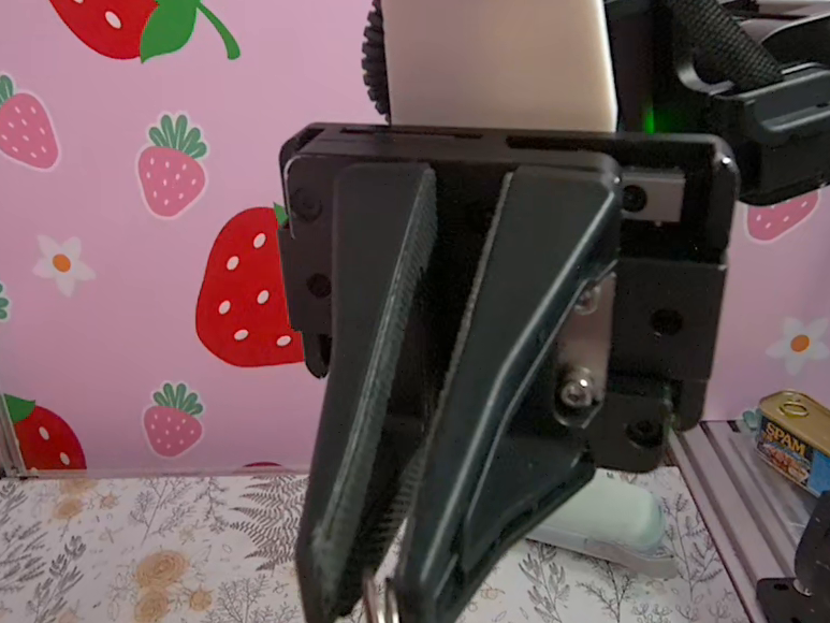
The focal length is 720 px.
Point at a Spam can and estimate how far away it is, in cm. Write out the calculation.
Position in the image: (806, 442)
Edge pixels: (777, 471), (821, 405)
Apparent size = sqrt((821 - 777)^2 + (471 - 405)^2) = 79 px
True size: about 7.2 cm
Depth = focal length * true size / apparent size = 720 * 7.2 / 79 = 65.6 cm
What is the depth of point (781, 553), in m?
0.594
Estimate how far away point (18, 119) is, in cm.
67.7
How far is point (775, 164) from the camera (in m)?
0.231
